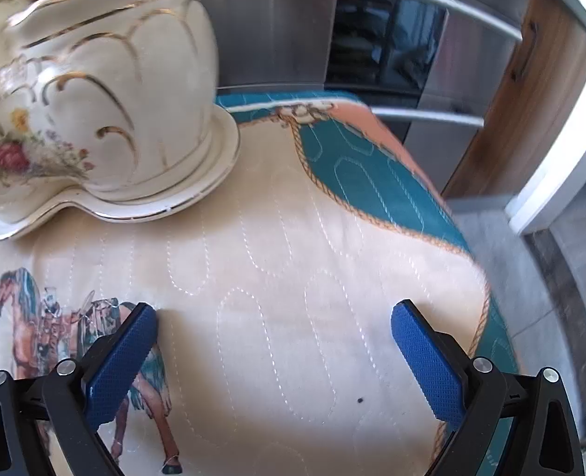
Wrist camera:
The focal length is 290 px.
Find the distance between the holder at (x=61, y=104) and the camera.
About 6.0cm
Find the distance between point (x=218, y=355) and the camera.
About 10.1cm
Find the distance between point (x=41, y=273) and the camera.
About 10.5cm
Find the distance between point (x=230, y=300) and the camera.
About 11.1cm
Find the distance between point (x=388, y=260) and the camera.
About 12.6cm
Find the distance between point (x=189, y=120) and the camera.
About 10.0cm
